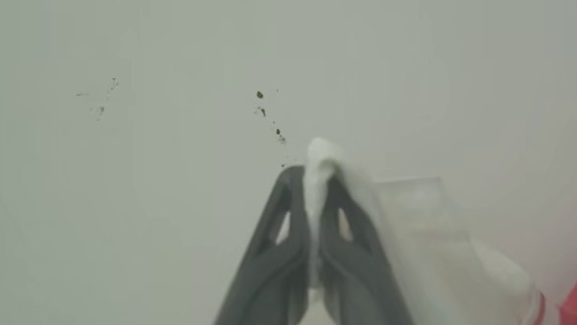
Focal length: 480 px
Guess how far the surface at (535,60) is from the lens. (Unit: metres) The camera is 0.355 metres from the surface at (535,60).
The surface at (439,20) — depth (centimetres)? Depth: 35.7 centimetres.
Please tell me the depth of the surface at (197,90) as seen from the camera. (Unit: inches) I'd estimate 14.8 inches.
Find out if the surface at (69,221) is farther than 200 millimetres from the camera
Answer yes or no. yes
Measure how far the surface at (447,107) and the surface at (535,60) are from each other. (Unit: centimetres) That's roughly 7.9 centimetres.
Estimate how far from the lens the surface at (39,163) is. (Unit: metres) 0.377 metres, roughly.
